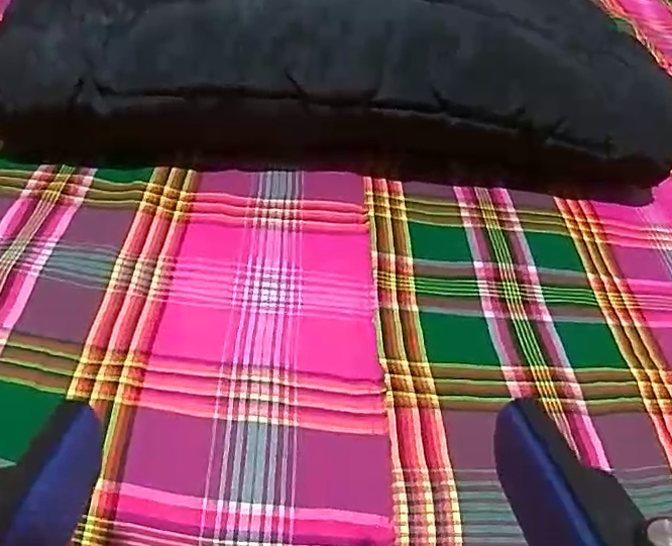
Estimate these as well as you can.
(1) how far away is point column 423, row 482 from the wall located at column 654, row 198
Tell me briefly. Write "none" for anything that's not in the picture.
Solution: none
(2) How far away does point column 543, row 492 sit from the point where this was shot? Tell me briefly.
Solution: 9.3cm.
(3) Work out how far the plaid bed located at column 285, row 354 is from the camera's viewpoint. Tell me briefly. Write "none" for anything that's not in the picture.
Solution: Close to 27.3cm.
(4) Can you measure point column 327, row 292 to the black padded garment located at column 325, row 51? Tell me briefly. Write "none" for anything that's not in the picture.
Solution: Around 14.1cm, point to point.
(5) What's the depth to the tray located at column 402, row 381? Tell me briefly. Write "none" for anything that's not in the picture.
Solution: none
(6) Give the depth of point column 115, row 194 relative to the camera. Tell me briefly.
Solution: Estimated at 34.5cm.
